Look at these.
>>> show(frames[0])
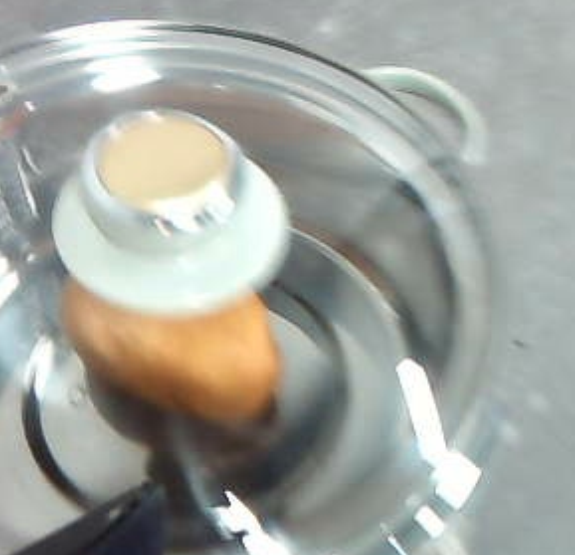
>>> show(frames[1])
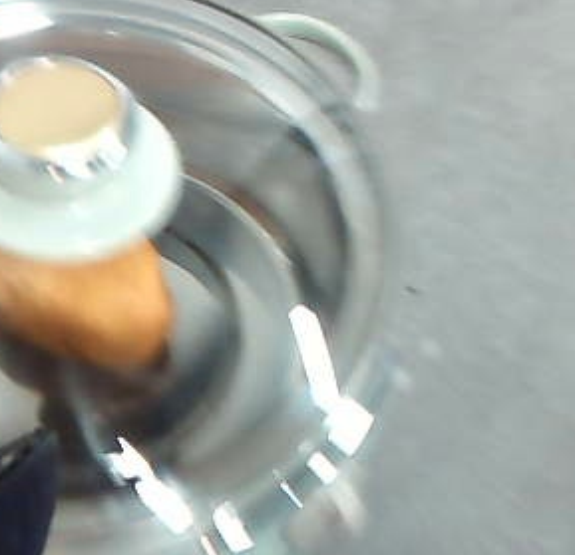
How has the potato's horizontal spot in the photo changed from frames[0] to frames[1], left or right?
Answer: Left.
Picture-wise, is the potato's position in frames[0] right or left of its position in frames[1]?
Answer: Right.
